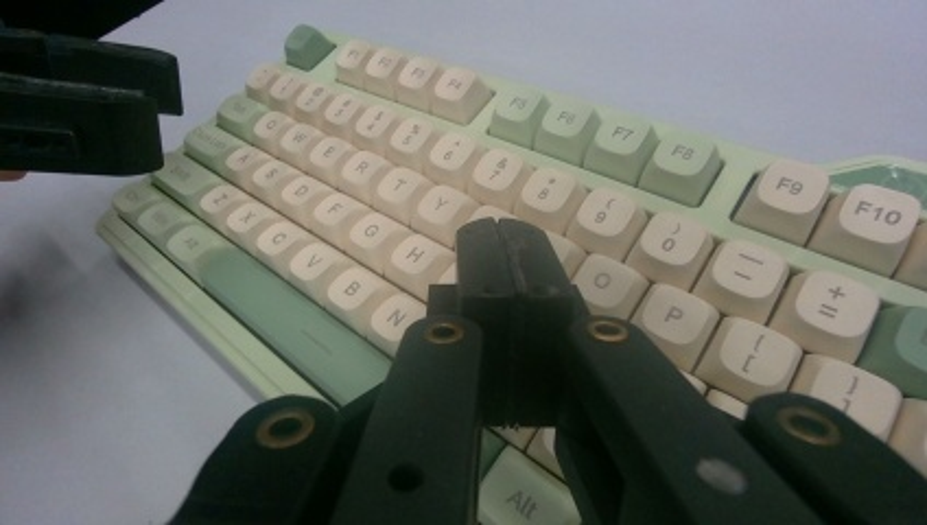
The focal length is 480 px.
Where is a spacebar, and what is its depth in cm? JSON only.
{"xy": [329, 355], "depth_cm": 13.1}
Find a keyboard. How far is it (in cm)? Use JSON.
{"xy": [731, 246], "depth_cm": 11.7}
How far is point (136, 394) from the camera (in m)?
0.168
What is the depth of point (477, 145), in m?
0.157
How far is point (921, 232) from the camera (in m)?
0.109
